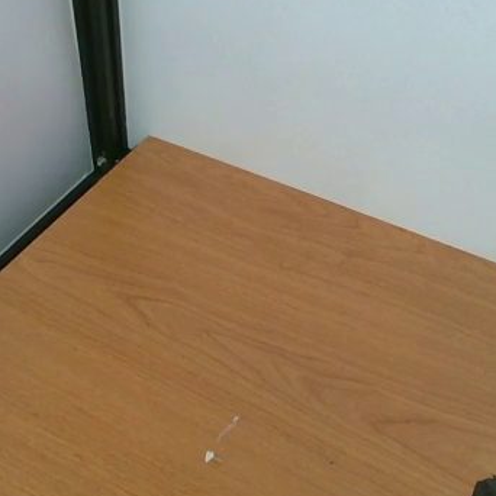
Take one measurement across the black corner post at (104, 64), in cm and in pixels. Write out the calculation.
Real size ≈ 3.7 cm
Opposite edges: (82, 67), (121, 62)
Size in pixels = √((121 − 82)² + (67 − 62)²) = 39 px
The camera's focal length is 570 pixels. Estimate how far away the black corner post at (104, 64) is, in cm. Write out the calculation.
Distance from the camera = focal length × real size / size in pixels = 570 × 3.7 / 39 = 54.1 cm
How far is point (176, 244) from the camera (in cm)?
49.0
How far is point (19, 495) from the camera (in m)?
0.343
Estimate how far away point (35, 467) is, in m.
0.354
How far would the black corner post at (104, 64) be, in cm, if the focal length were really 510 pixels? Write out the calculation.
Distance from the camera = focal length × real size / size in pixels = 510 × 3.7 / 39 = 48.4 cm
